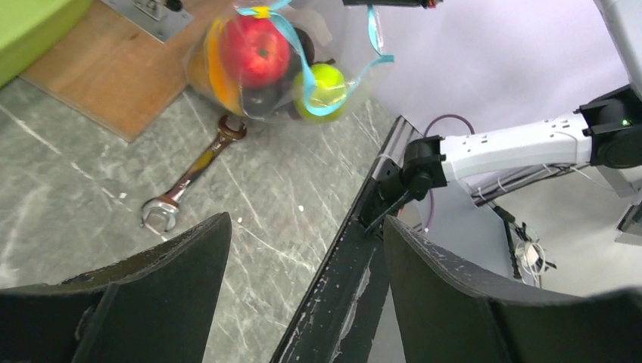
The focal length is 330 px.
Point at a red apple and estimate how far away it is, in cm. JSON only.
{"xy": [253, 44], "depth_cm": 34.2}
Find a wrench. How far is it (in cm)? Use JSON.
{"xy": [159, 209], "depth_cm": 38.5}
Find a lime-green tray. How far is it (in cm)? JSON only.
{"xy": [36, 20], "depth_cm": 30.8}
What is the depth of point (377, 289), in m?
0.520
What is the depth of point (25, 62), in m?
0.347
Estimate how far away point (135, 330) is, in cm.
7.2
